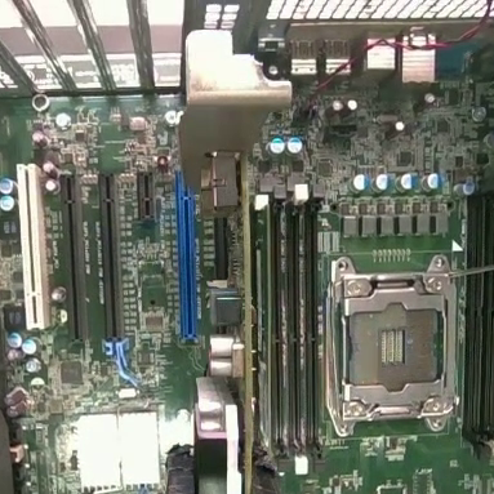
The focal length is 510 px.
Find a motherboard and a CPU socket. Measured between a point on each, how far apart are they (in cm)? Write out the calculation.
Motherboard: at (390, 185), depth: about 28.1 cm
CPU socket: at (390, 321), depth: about 28.7 cm
Gap in the image plane: about 7.6 cm
Depth gap = 28.7 - 28.1 = 0.6 cm
Total distance = sqrt(gap in the image plane^2 + depth gap^2) = sqrt(7.6^2 + 0.6^2) = 7.6 cm
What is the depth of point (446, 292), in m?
0.287
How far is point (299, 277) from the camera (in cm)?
28.3
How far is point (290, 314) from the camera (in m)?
0.284
